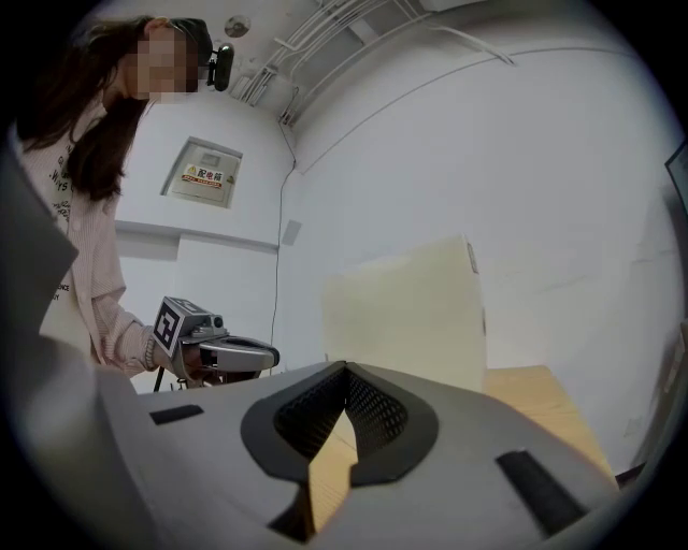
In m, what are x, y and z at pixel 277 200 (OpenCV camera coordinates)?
(-0.506, -0.564, 1.112)

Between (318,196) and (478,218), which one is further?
(318,196)

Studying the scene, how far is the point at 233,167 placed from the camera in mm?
901

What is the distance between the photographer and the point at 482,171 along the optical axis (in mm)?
408

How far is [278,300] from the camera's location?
103.5 centimetres

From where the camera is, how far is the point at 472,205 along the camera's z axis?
0.440 meters

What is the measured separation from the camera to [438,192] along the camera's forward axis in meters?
0.518

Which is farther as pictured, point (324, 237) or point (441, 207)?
point (324, 237)

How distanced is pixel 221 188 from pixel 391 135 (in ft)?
3.498

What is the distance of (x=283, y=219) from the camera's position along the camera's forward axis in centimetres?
109.1

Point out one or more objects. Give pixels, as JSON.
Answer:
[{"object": "panel", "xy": [413, 313]}]

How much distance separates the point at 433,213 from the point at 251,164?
1275mm

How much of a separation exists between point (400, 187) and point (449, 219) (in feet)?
0.835

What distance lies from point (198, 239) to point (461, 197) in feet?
4.186

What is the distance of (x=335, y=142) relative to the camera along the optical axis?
903 mm

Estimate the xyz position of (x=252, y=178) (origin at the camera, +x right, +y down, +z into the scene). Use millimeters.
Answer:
(-672, -697, 982)

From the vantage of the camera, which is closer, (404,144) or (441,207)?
(441,207)

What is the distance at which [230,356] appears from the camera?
0.156m
